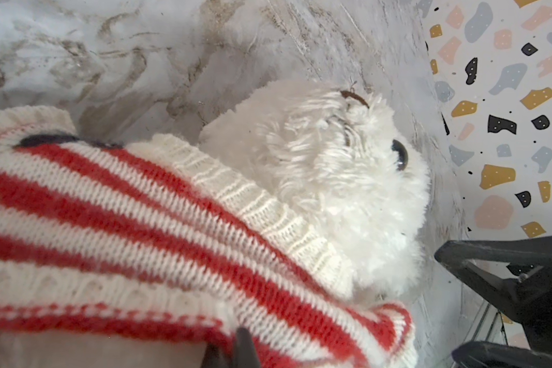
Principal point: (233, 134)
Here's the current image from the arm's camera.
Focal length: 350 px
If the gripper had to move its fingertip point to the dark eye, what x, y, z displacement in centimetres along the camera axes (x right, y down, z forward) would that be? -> [7.8, -5.4, 6.5]
